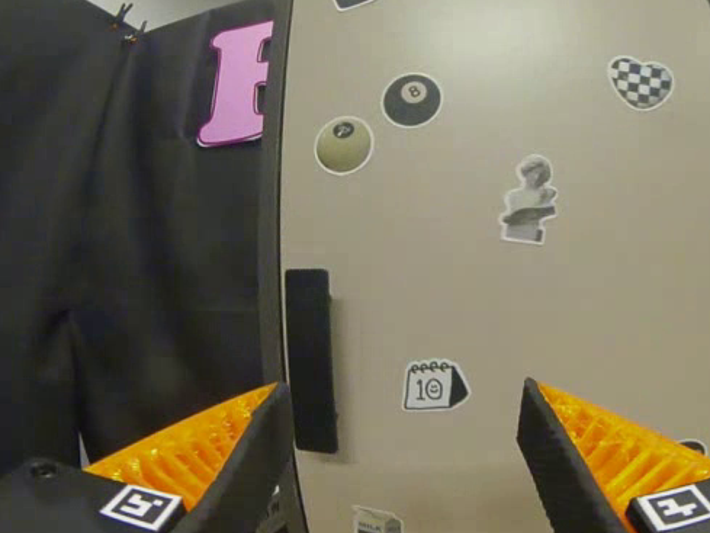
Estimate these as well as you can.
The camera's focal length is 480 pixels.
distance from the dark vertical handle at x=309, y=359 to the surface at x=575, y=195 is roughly 22 centimetres
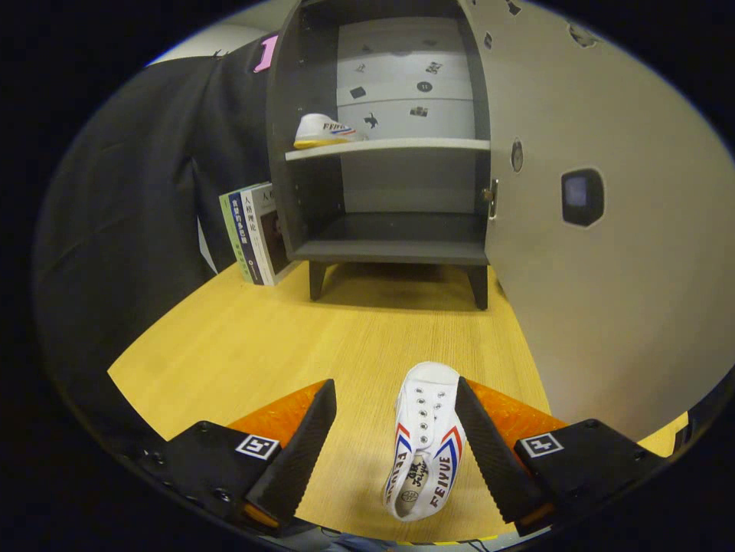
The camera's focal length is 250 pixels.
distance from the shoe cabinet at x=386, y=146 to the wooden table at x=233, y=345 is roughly 44 centimetres
